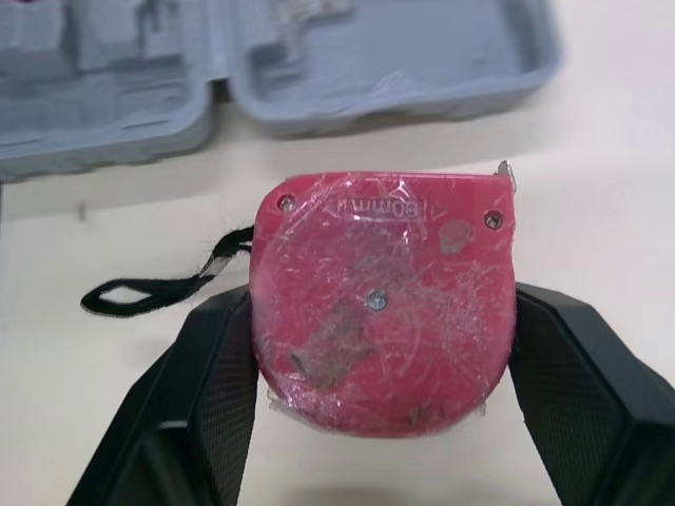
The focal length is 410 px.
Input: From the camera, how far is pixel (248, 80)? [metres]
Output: It's roughly 0.156 metres from the lens.
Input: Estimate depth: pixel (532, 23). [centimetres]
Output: About 16.3 centimetres.
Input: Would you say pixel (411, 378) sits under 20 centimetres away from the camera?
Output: Yes.
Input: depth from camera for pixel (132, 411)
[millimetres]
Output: I'd say 61 millimetres.
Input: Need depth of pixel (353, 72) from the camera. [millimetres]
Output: About 168 millimetres from the camera.
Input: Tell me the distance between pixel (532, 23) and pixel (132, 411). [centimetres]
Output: It comes to 18.7 centimetres.
